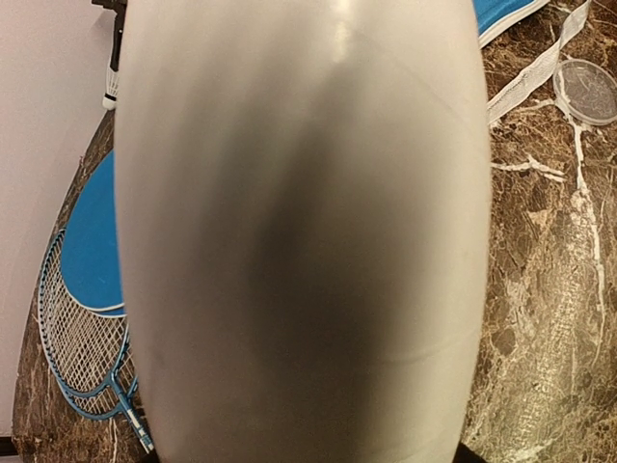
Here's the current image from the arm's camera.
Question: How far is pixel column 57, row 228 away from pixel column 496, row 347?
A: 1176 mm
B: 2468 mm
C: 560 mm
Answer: C

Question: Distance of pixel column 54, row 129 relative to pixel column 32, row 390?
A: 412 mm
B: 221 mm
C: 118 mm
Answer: A

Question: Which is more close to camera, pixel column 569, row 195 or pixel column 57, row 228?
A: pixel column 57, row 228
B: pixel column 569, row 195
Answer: B

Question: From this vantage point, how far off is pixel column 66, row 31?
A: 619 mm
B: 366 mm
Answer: B

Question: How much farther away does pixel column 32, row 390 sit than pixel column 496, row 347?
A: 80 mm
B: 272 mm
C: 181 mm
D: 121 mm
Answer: C

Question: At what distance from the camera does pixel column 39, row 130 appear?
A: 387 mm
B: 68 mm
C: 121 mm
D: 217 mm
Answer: A

